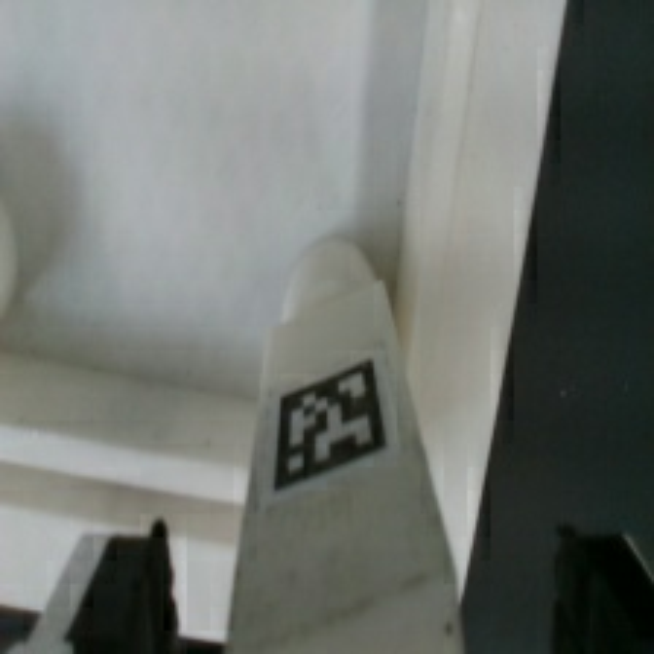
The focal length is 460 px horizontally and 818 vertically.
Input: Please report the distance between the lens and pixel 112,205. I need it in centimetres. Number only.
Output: 14.3
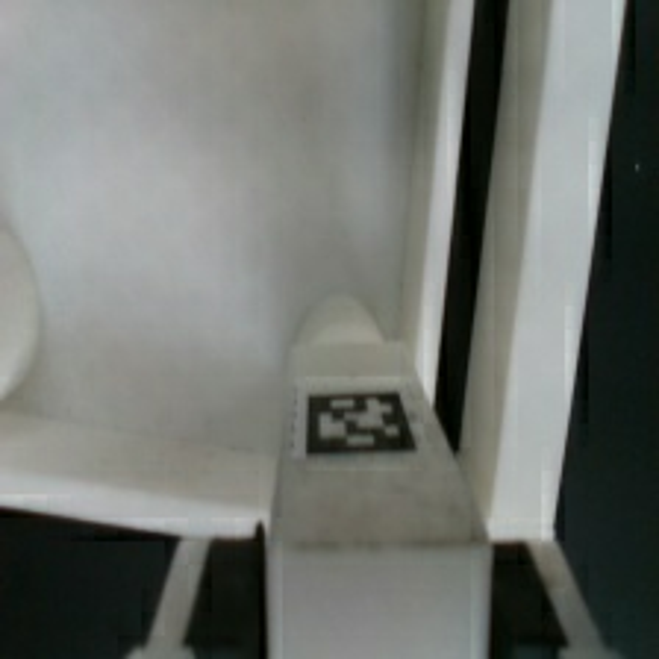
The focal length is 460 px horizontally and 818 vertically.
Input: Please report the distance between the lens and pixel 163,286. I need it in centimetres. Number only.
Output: 15.6
